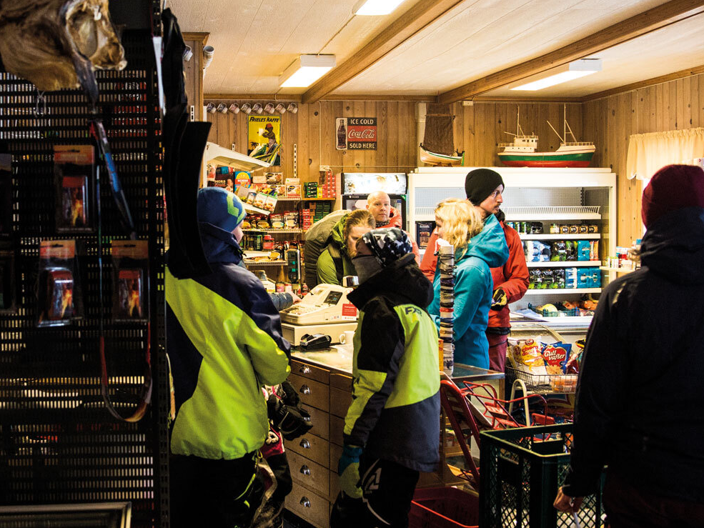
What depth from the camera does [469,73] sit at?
7.48 meters

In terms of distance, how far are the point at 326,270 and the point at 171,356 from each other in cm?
300

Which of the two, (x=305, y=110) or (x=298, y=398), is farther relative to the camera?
(x=305, y=110)

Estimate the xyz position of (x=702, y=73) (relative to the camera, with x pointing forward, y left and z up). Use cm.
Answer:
(757, -316, 176)

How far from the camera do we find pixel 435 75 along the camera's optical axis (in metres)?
7.45

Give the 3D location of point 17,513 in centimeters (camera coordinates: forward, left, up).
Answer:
(204, 94, -70)

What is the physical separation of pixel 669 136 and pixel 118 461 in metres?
6.87

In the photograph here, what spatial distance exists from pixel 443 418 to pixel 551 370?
9.65 ft

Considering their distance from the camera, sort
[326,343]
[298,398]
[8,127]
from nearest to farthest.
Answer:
[8,127]
[298,398]
[326,343]

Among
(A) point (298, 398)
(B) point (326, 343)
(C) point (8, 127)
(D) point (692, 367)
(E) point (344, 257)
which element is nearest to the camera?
(C) point (8, 127)

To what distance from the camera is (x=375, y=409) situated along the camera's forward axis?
2.95m

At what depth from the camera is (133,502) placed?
229 cm

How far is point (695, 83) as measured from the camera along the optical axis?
768 cm

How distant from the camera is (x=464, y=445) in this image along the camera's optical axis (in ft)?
11.6

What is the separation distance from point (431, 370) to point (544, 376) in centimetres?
361

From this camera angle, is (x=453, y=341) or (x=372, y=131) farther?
(x=372, y=131)

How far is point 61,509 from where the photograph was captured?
2081mm

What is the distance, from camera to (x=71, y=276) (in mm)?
2102

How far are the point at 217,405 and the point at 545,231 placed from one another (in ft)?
20.6

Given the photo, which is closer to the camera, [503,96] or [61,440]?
[61,440]

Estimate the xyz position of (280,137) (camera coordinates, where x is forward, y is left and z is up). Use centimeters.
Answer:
(860, 83, 144)

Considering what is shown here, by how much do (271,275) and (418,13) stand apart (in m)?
4.16

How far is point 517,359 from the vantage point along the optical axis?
6658 mm
